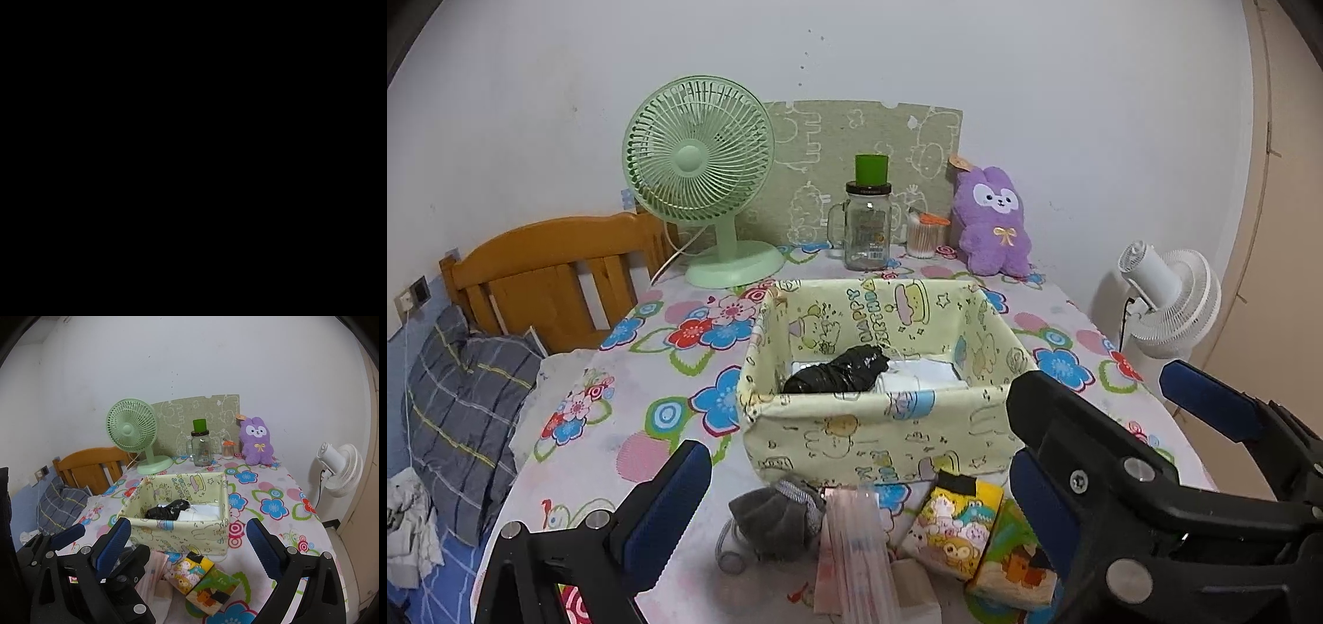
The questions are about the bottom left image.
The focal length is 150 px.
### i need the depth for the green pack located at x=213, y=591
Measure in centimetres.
about 16.5 cm

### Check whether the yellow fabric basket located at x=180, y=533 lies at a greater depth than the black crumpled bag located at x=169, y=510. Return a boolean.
false

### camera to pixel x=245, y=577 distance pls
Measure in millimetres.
about 192 mm

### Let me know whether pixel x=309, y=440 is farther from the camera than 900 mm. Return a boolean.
false

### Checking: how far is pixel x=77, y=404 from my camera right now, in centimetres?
about 65.5 cm

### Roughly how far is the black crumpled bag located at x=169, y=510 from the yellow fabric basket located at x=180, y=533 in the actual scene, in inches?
about 4.5 in

